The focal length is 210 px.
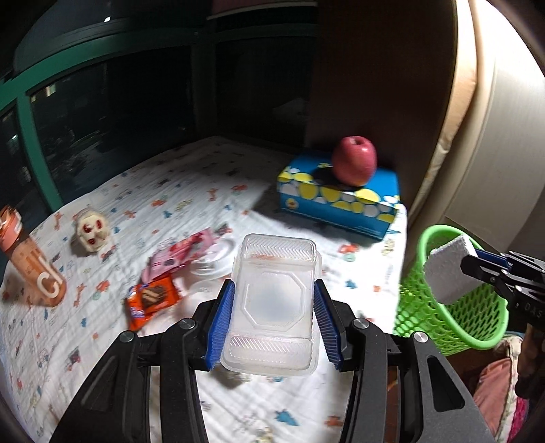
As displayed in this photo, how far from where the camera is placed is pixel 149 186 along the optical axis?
0.501 m

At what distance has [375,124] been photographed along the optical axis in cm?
36.6

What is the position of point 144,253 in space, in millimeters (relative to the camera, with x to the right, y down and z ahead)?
(-236, 40, 337)

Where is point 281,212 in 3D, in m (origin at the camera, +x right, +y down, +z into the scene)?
(0.019, -0.039, 0.426)

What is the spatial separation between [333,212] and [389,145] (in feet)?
0.686

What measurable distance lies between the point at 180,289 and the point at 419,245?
0.391 m

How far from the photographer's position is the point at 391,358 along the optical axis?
62mm

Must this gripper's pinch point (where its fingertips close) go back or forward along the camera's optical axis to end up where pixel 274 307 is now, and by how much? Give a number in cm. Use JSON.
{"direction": "back", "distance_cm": 2.3}

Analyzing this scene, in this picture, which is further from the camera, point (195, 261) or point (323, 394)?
point (195, 261)

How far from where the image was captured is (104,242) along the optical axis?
34.0 centimetres

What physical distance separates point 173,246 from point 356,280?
0.980ft

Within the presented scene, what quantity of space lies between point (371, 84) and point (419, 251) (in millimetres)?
337

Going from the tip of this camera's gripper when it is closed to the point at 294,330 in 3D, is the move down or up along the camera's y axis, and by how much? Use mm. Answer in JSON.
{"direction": "down", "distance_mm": 19}

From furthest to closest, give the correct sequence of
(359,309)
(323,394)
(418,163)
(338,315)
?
(418,163) > (359,309) > (323,394) > (338,315)

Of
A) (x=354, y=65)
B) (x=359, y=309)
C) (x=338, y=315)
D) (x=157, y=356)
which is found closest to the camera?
(x=157, y=356)

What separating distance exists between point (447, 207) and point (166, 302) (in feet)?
2.784

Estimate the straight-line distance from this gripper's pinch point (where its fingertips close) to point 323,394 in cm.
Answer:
17.8

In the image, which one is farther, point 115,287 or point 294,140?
point 294,140

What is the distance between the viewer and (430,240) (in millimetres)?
326

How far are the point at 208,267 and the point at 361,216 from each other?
26.6cm

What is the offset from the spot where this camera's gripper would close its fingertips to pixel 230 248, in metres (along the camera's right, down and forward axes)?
(-0.060, -0.010, 0.172)

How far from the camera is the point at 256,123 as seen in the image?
0.663m

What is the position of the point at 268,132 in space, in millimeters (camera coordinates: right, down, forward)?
(-12, -335, 654)

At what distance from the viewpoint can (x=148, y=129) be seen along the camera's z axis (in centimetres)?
53.5

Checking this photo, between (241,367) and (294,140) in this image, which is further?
(294,140)

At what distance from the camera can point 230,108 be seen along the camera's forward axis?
2.217ft

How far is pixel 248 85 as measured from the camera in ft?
1.912
